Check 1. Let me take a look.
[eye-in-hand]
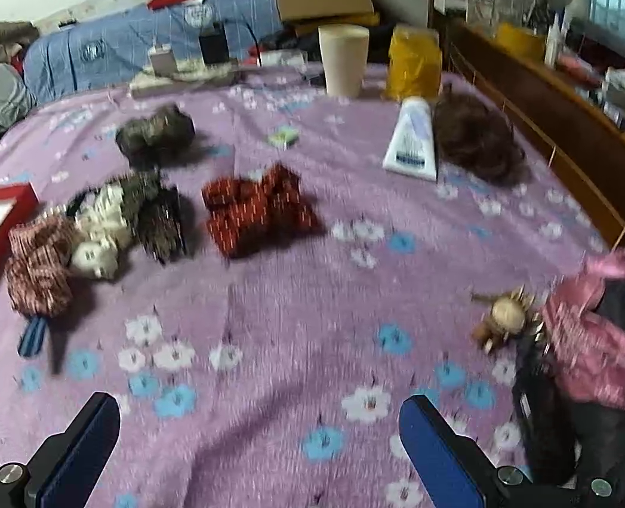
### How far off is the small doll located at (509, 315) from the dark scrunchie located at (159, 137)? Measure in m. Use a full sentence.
The estimated distance from the small doll located at (509, 315) to the dark scrunchie located at (159, 137) is 0.363 meters.

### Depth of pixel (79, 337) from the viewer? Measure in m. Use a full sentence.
Pixel (79, 337) lies at roughly 0.227 meters from the camera.

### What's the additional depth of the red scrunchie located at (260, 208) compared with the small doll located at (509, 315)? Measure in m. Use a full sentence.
The red scrunchie located at (260, 208) is farther from the camera than the small doll located at (509, 315) by 0.054 meters.

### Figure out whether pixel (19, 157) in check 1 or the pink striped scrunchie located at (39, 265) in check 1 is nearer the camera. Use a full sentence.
From the camera's viewpoint, the closer of the pink striped scrunchie located at (39, 265) in check 1 and pixel (19, 157) in check 1 is the pink striped scrunchie located at (39, 265) in check 1.

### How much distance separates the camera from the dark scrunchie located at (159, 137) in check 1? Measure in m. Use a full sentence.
The camera depth at the dark scrunchie located at (159, 137) in check 1 is 0.352 meters.

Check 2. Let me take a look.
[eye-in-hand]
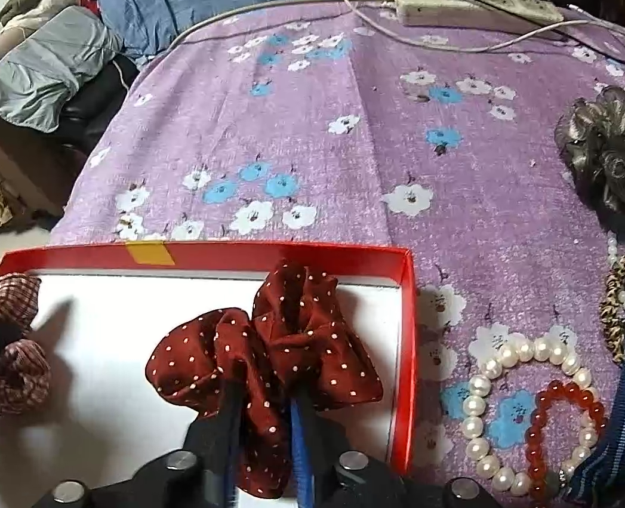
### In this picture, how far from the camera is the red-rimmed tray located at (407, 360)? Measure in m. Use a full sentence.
The camera sees the red-rimmed tray located at (407, 360) at a depth of 0.126 meters.

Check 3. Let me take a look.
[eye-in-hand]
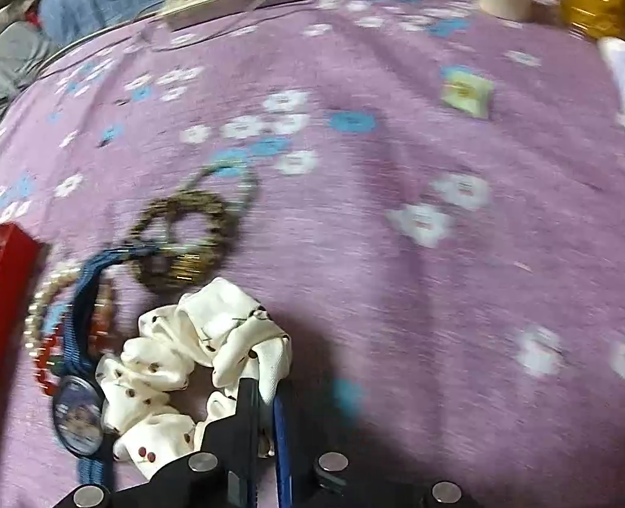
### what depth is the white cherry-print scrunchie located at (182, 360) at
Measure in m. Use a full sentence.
Measured from the camera, the white cherry-print scrunchie located at (182, 360) is 0.130 meters away.

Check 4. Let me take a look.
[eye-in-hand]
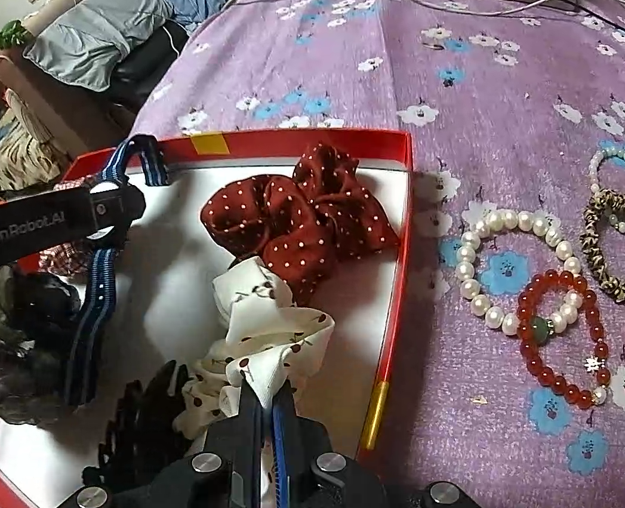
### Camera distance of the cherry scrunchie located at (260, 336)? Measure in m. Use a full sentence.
The distance between the lens and the cherry scrunchie located at (260, 336) is 0.126 meters.

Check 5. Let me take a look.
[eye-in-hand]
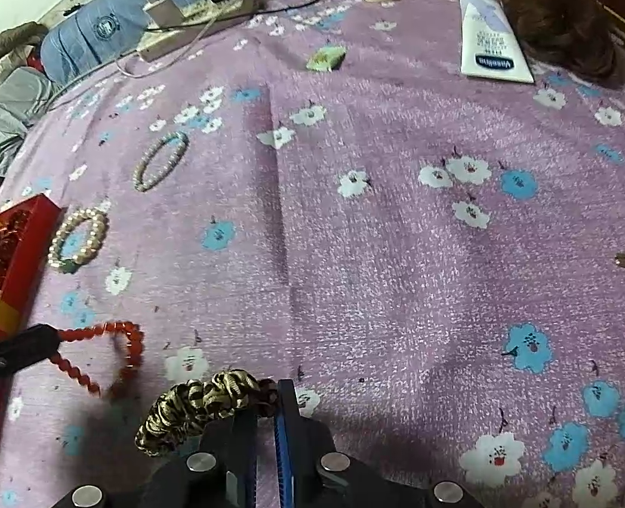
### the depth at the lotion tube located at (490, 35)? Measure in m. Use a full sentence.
The camera sees the lotion tube located at (490, 35) at a depth of 0.246 meters.

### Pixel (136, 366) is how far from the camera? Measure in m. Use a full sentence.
The distance between the lens and pixel (136, 366) is 0.191 meters.

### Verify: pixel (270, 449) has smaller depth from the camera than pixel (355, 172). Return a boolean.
True

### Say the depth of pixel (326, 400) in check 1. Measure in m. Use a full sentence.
The z-distance from the camera to pixel (326, 400) in check 1 is 0.205 meters.

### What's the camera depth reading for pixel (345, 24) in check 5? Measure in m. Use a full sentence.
Relative to the camera, pixel (345, 24) in check 5 sits at a depth of 0.341 meters.

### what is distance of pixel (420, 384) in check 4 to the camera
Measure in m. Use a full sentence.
From where the picture was taken, pixel (420, 384) in check 4 is about 0.147 meters away.

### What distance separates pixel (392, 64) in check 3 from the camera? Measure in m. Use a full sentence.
By my estimate, pixel (392, 64) in check 3 is 0.228 meters from the camera.

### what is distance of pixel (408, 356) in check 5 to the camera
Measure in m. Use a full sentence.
Measured from the camera, pixel (408, 356) in check 5 is 0.155 meters away.

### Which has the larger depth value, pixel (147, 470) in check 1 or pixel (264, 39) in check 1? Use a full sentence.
Out of pixel (147, 470) in check 1 and pixel (264, 39) in check 1, the one further from the camera is pixel (264, 39) in check 1.

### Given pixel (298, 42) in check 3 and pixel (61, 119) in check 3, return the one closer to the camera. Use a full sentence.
Weighing pixel (298, 42) in check 3 against pixel (61, 119) in check 3 for camera distance, the nearer is pixel (298, 42) in check 3.

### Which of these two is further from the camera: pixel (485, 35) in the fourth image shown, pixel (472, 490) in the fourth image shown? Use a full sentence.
Of pixel (485, 35) in the fourth image shown and pixel (472, 490) in the fourth image shown, the more remote from the camera is pixel (485, 35) in the fourth image shown.

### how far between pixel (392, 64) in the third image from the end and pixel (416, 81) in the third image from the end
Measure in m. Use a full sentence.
The distance from pixel (392, 64) in the third image from the end to pixel (416, 81) in the third image from the end is 0.025 meters.

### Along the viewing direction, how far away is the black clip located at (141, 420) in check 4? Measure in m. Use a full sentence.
The depth of the black clip located at (141, 420) in check 4 is 0.123 meters.

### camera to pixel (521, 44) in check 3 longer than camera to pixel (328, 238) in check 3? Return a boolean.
True

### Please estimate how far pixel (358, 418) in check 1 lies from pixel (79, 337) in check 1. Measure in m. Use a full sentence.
The straight-line distance between pixel (358, 418) in check 1 and pixel (79, 337) in check 1 is 0.206 meters.

